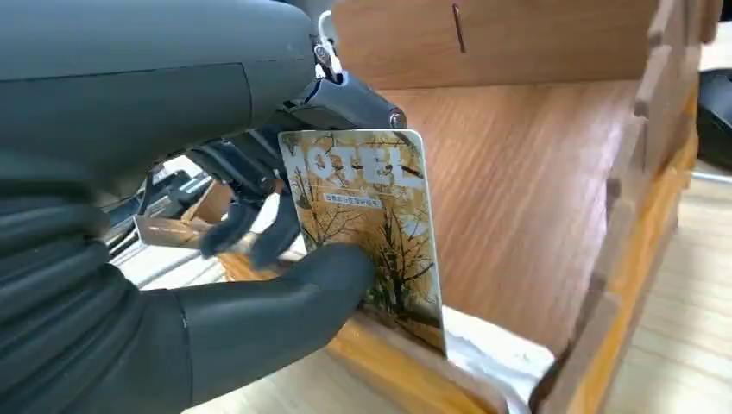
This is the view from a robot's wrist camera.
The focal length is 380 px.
### Camera distance of the surface at (183, 267), in meters?
0.320

### Can you tell how far the surface at (184, 266) is from the camera, in meters?
0.321

